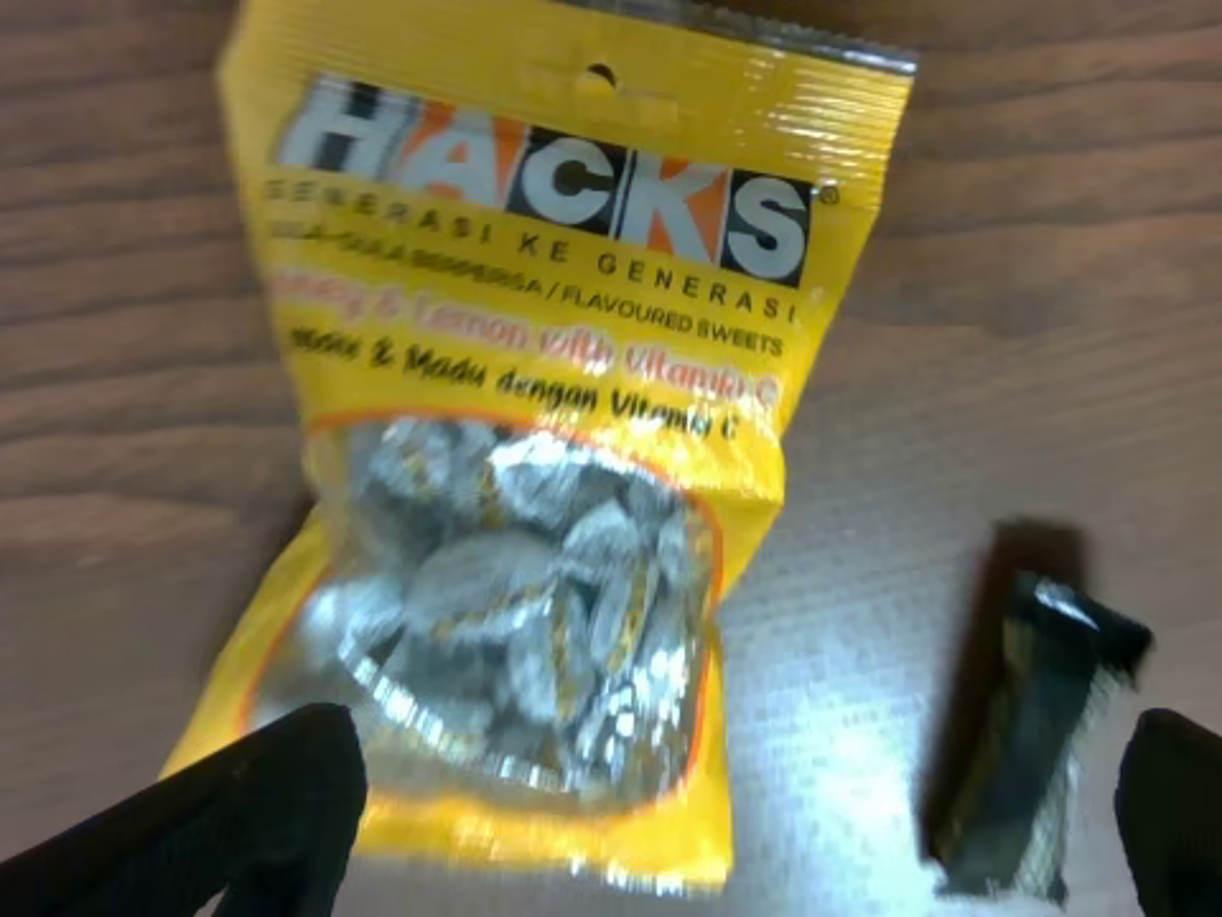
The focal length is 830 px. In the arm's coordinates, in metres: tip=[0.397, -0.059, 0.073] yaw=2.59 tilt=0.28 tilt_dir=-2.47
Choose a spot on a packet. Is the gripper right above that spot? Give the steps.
Packet: at (561, 182)
Spot straight below the gripper: (699, 581)
Offset right in the picture ≈ -0.023 m
Offset up in the picture ≈ 0.070 m
Picture right, in the arm's axes = (cos(yaw), sin(yaw)) = (cos(2.59), sin(2.59)) = (-0.852, 0.524)
Picture up, in the arm's axes = (-sin(yaw), cos(yaw)) = (-0.524, -0.852)
Move = offset right × picture right + offset up × picture up = -0.023 × (-0.852, 0.524) + 0.070 × (-0.524, -0.852) = (-0.017, -0.072) m
Target = tip + move = (0.397, -0.059) + (-0.017, -0.072) = (0.380, -0.131) m
Distance to move = √((-0.017)² + (-0.072)²) = 0.074 m
Lined up (within 0.02 m)? 0.074 ≥ 0.02, so no
